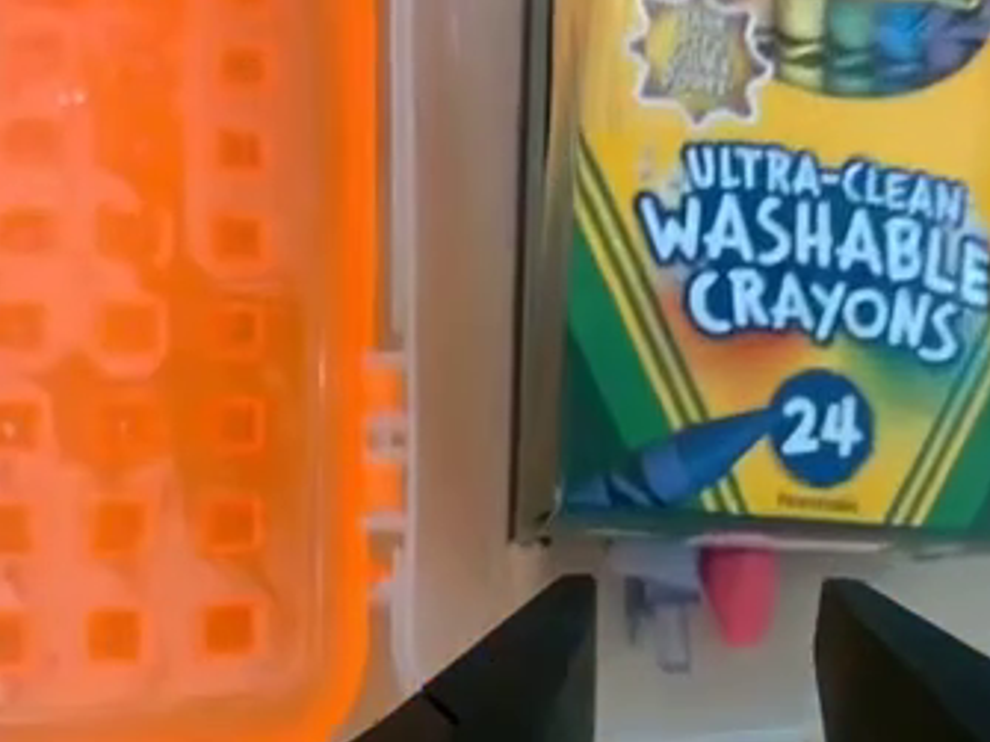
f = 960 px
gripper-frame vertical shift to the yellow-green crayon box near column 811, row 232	40 mm up
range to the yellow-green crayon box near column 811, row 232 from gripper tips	60 mm
